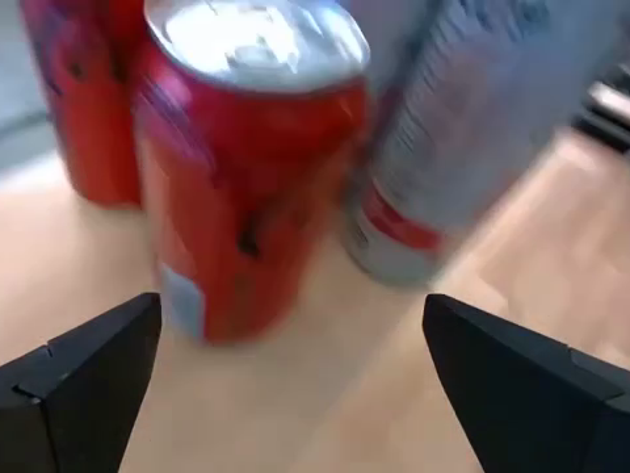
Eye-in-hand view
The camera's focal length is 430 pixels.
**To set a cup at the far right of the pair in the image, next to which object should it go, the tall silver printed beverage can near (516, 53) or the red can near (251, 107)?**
the tall silver printed beverage can

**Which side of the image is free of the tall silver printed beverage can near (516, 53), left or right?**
left

